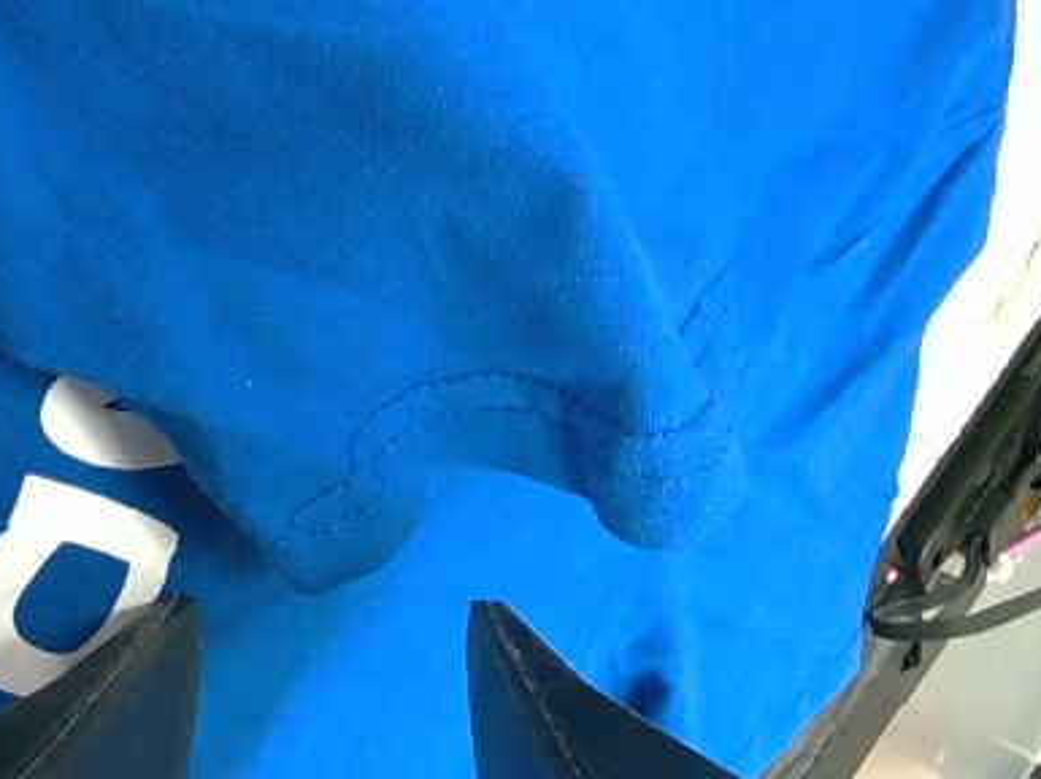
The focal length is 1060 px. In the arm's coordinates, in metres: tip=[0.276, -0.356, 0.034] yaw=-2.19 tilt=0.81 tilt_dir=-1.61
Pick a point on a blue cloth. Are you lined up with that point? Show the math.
Blue cloth: at (506, 190)
Spot straight below the gripper: (262, 583)
Gap right in the picture ≈ 0.011 m
Gap up in the picture ≈ 0.061 m
Picture right, in the arm's axes = (cos(yaw), sin(yaw)) = (cos(-2.19), sin(-2.19)) = (-0.580, -0.814)
Picture up, in the arm's axes = (-sin(yaw), cos(yaw)) = (0.814, -0.580)
Move = gap right × picture right + gap up × picture up = 0.011 × (-0.580, -0.814) + 0.061 × (0.814, -0.580) = (0.043, -0.044) m
New position = tip + move = (0.276, -0.356) + (0.043, -0.044) = (0.319, -0.400) m
Distance to move = √(0.043² + (-0.044)²) = 0.062 m
Lined up (within 0.02 m)? 0.062 ≥ 0.02, so no
